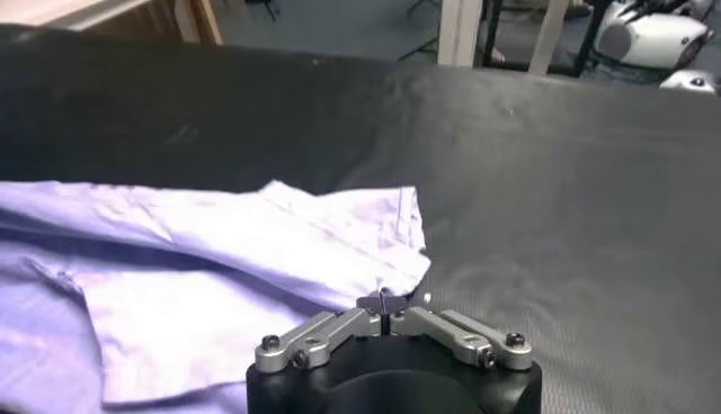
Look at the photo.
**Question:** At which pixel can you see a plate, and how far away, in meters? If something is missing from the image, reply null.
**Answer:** null

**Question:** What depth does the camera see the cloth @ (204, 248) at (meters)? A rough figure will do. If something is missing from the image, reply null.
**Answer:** Maybe 0.27 meters.

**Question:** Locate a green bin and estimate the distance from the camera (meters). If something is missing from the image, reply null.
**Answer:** null

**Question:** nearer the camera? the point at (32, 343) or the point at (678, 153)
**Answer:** It looks like the point at (32, 343) is nearer.

